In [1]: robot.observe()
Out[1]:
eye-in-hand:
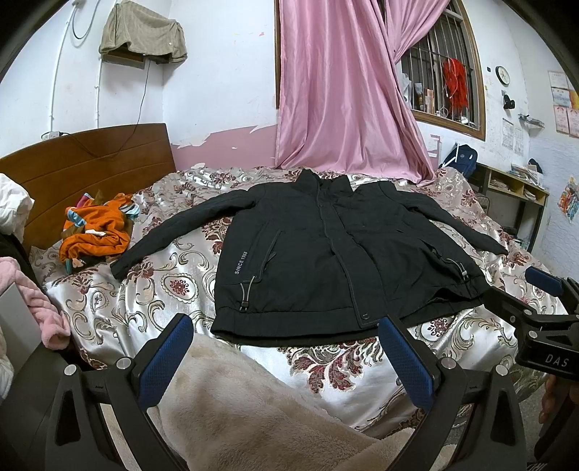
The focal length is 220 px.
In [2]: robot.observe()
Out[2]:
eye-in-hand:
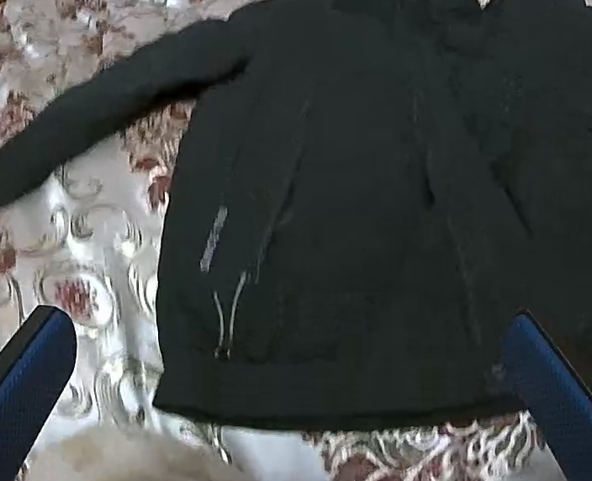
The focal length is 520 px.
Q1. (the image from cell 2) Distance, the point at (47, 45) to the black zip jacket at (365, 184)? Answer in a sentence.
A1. My estimate is 0.879 m.

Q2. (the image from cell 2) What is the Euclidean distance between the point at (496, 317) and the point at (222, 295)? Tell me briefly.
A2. Approximately 0.197 m.

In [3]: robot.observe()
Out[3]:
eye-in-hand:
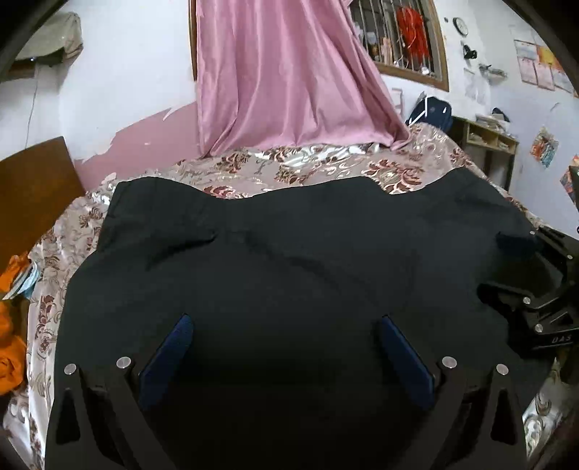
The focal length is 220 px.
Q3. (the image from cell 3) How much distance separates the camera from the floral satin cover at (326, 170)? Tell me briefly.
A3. 0.562 m from the camera.

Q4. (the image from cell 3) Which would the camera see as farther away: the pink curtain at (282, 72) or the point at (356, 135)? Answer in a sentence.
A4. The farther one is the point at (356, 135).

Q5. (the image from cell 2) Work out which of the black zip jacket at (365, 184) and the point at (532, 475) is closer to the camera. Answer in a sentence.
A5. The point at (532, 475) is closer to the camera.

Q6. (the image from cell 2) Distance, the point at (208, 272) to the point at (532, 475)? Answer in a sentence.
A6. I'd say 0.278 m.

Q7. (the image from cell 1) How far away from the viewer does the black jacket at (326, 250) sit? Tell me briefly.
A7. Roughly 0.451 m.

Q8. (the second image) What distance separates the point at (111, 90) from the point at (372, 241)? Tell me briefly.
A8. Approximately 0.358 m.

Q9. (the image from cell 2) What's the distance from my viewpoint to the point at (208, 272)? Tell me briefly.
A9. Maybe 0.393 m.

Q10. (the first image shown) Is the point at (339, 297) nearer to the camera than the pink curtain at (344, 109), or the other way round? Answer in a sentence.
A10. I'd say the point at (339, 297).

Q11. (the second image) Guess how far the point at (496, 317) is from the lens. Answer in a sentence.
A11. Its depth is about 0.344 m.

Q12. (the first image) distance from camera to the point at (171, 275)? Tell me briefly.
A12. Estimated at 0.409 m.

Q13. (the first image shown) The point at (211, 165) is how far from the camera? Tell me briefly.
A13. 1.568 m, roughly.

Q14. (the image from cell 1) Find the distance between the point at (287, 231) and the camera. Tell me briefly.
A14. Somewhere near 0.515 m.

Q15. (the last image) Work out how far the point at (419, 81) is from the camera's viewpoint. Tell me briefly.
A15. Maybe 0.987 m.

